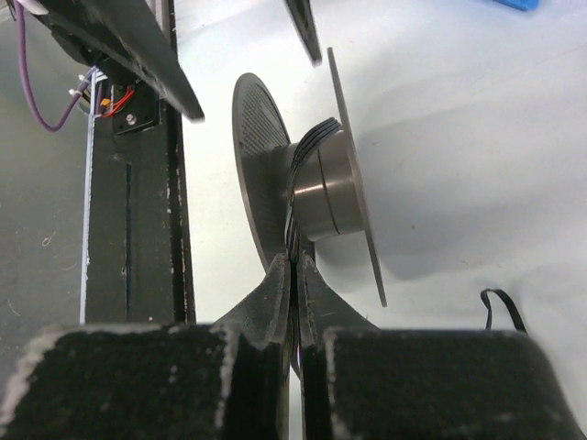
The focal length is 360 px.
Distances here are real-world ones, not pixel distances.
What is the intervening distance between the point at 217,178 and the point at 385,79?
0.768ft

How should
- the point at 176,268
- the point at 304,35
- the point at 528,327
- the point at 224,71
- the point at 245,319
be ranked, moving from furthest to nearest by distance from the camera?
the point at 224,71, the point at 176,268, the point at 528,327, the point at 304,35, the point at 245,319

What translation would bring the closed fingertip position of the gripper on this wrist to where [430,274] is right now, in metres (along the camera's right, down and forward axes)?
(0.129, 0.033, 0.195)

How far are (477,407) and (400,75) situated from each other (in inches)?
17.51

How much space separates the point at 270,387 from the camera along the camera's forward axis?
54 millimetres

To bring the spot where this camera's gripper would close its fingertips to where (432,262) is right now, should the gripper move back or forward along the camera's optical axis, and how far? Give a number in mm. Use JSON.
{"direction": "forward", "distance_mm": 198}

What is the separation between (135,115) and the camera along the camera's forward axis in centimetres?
50.1

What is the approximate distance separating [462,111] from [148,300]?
0.41 metres

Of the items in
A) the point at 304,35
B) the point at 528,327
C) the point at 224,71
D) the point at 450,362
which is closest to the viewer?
the point at 450,362

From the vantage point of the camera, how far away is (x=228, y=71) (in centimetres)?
49.2

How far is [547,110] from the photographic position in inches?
14.29

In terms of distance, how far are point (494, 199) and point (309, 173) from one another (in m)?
0.21

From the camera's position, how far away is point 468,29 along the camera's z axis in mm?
414

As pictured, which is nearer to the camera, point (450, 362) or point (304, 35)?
point (450, 362)

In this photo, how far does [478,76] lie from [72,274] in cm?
54.1

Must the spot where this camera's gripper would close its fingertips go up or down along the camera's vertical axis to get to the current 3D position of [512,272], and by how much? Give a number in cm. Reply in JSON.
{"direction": "down", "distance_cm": 2.9}

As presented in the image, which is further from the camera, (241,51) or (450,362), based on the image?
(241,51)

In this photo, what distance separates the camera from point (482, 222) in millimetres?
347

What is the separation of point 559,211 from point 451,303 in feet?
0.44

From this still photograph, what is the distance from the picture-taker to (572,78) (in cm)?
36.6

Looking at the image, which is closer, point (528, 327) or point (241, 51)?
point (528, 327)

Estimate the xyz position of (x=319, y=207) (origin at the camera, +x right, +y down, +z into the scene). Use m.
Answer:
(0.016, -0.011, 0.264)

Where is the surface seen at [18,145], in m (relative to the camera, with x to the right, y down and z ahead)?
(-0.438, -0.122, 0.557)

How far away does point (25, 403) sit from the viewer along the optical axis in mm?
31

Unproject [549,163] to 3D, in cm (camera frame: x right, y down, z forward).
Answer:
(24.7, -5.8, 34.7)

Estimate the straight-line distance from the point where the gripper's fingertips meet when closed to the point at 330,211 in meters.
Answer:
0.12

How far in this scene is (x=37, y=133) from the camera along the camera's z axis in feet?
1.82
